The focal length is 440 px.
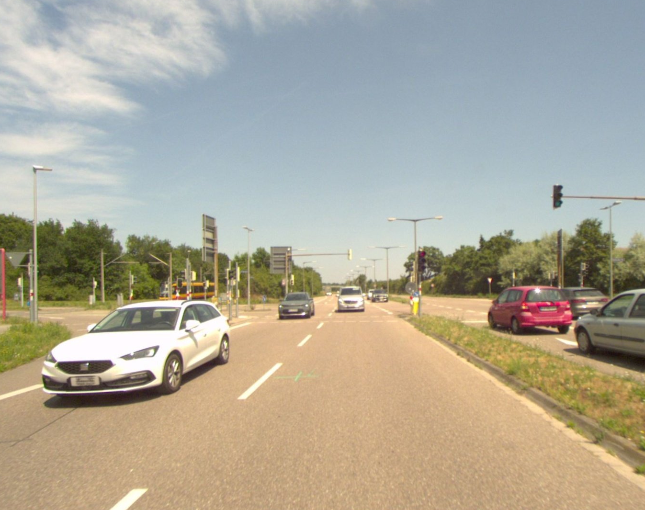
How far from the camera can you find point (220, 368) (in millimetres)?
9379

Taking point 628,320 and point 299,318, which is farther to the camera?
point 299,318

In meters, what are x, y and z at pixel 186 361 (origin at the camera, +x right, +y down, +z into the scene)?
(-2.27, 1.84, 7.56)

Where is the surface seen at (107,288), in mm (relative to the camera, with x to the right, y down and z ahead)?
(-34312, 5747, 74646)

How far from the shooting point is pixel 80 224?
76701 millimetres

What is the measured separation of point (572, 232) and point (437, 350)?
2104 inches

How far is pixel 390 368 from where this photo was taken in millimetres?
8601

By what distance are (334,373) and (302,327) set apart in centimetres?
1150

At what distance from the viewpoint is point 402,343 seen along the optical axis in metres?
12.7

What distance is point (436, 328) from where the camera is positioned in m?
14.5

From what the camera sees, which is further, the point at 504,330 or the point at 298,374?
the point at 504,330

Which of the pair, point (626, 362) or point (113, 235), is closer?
point (626, 362)

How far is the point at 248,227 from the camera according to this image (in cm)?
3870

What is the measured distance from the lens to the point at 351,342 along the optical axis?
1338 centimetres

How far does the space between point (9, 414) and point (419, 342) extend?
9.49 m

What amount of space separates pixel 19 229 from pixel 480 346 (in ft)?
284

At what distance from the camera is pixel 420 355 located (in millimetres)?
10187

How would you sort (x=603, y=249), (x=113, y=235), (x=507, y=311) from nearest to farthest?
(x=507, y=311) < (x=603, y=249) < (x=113, y=235)

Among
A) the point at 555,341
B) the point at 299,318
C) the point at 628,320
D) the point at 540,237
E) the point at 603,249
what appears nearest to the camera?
the point at 628,320

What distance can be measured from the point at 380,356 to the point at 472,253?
7016cm

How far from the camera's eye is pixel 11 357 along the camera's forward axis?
11.2 m

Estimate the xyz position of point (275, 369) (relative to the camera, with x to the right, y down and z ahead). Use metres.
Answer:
(-0.98, 2.51, 9.44)

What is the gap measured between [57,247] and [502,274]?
2659 inches
